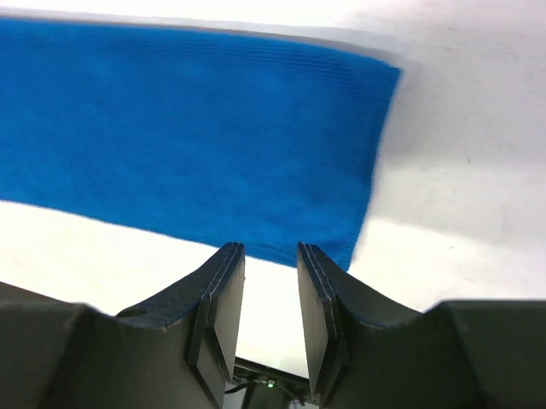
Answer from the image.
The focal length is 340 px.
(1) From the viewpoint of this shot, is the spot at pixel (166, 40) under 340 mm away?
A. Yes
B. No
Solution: A
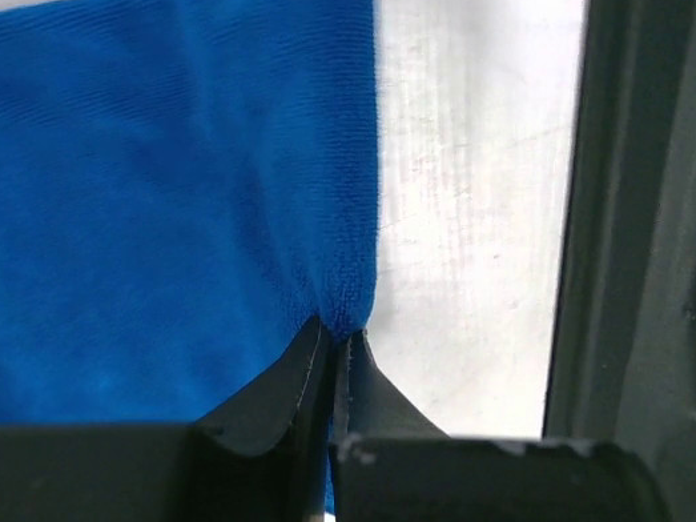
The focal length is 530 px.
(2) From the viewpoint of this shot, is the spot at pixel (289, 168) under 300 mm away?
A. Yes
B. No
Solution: A
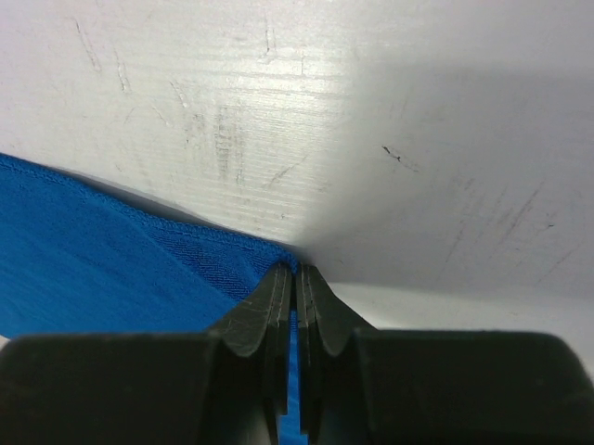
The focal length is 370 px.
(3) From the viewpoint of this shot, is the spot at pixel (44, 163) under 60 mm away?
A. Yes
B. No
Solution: B
